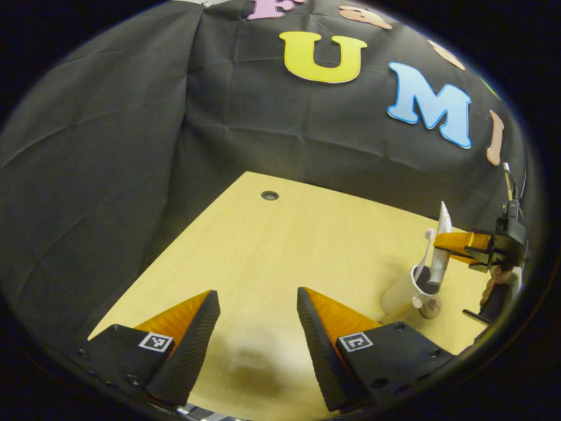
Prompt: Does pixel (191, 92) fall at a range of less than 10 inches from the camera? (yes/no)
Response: no

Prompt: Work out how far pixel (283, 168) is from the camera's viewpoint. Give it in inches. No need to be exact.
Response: about 31 inches

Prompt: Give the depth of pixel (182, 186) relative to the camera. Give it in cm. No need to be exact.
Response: about 96 centimeters

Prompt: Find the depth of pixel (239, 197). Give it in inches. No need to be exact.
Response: about 22 inches

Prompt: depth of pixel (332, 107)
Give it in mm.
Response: about 605 millimeters

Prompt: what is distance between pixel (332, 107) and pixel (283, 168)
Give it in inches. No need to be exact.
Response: about 15 inches

